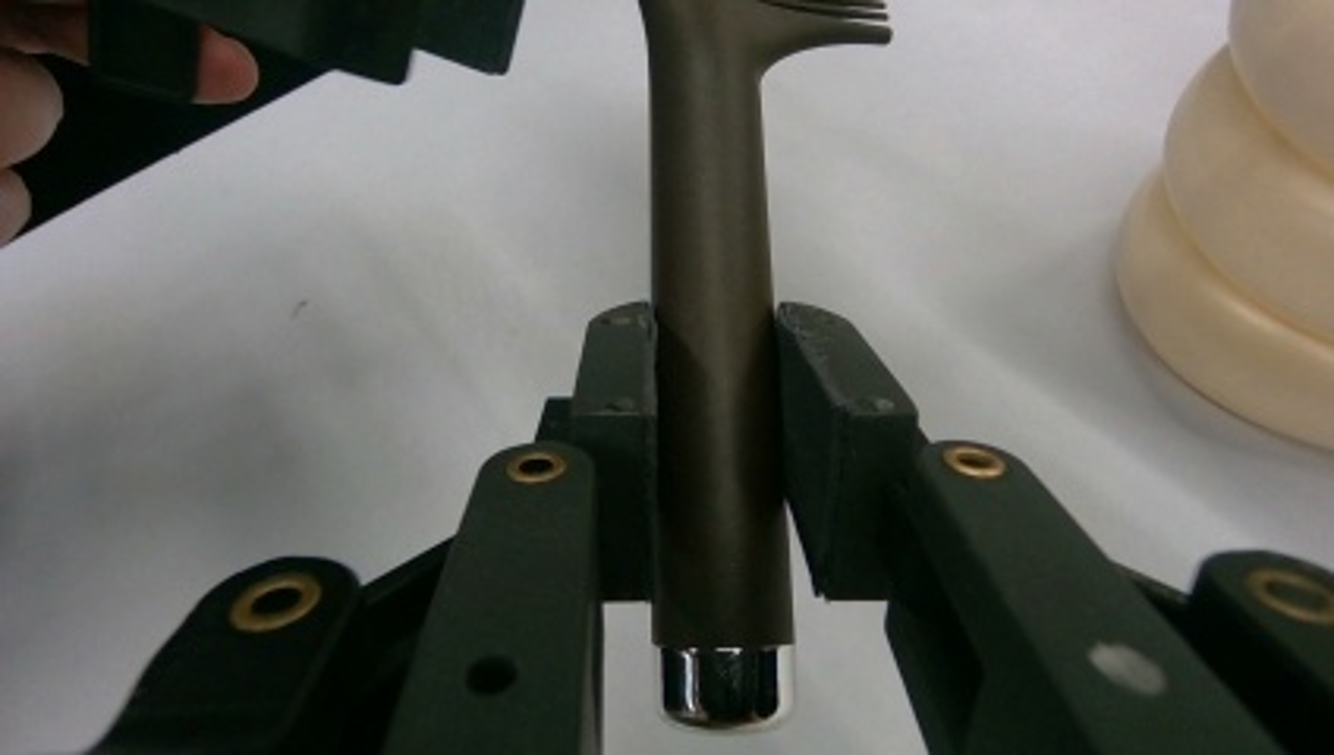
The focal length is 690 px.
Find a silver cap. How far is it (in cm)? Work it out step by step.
Pixel: (725, 684)
Edges: (662, 687), (791, 687)
Apparent size = 791 - 662 = 129 px
Actual size ~ 1.6 cm
Distance = focal length * actual size / apparent size = 690 * 1.6 / 129 = 8.6 cm
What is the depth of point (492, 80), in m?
0.32
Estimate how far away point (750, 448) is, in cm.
8.5
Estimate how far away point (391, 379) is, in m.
0.23
